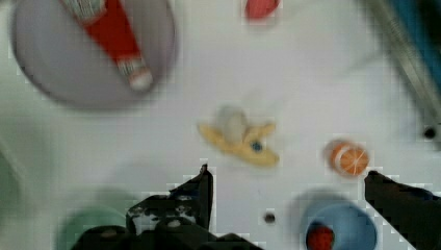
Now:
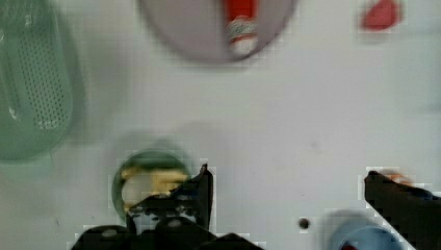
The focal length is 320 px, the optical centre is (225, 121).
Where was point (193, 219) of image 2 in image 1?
on the gripper
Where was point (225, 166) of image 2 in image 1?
[329, 135]
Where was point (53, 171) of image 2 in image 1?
hidden
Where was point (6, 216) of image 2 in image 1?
out of view
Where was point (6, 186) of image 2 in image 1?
hidden
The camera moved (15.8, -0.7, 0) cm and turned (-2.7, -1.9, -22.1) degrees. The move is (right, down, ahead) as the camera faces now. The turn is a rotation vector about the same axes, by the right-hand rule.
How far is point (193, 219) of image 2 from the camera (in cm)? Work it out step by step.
Same point in image 1: it moves with the camera, so can't triangulate
Depth by eye ≈ 10.7 cm
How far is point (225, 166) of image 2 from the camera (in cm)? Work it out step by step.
Same point in image 1: (329, 135)
Lens distortion: small
With the camera's turn undone = (329, 135) rotated by (2.7, 1.9, 22.1) degrees = (330, 161)
Parallax in x = 330 - 225 = 105 px
Pixels from centre = 330 - 225 = 105 px
Depth = (focal length * move right - pixels from centre * move ahead) / parallax = (320 * 15.8 - 105 * 0) / 105 = (5056 - 0) / 105 = 5056 / 105 = 48.2 cm
